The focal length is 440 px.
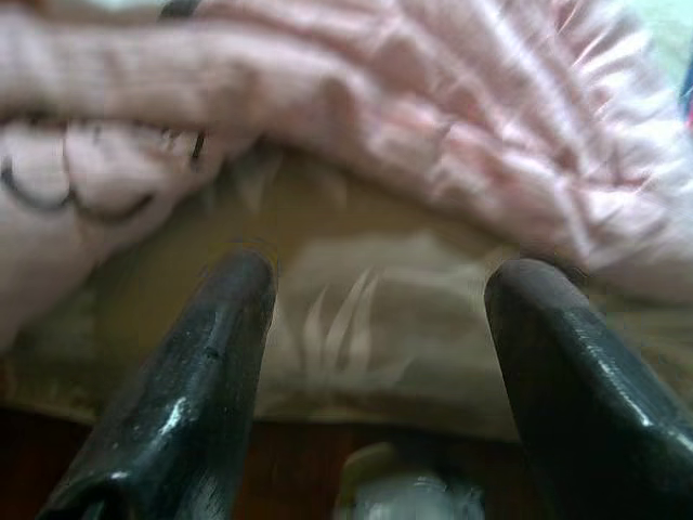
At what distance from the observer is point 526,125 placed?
194 mm

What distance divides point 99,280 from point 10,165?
0.054 metres

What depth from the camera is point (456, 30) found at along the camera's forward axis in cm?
20.1

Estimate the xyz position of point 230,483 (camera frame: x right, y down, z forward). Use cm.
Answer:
(-1.9, 3.5, 6.9)

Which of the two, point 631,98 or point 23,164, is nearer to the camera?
point 23,164

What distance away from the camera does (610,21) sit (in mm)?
223

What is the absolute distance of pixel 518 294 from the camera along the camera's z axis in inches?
3.36

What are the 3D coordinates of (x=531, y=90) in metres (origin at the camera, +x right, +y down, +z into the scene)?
(0.084, -0.080, 0.199)

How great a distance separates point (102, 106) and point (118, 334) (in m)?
0.096

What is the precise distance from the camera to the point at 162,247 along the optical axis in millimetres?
187

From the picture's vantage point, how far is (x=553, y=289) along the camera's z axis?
7.9 centimetres

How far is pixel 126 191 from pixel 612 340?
0.533 feet

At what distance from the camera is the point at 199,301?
0.075 metres

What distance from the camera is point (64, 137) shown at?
6.32 inches

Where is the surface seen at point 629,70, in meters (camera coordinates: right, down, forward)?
(0.140, -0.096, 0.214)

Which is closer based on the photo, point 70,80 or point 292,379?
point 70,80

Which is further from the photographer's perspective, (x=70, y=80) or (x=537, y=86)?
(x=537, y=86)

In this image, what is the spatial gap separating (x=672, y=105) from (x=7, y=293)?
29.8cm

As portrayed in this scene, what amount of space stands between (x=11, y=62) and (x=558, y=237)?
225mm

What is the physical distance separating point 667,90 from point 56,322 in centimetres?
30.5

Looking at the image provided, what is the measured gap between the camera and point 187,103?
0.162m
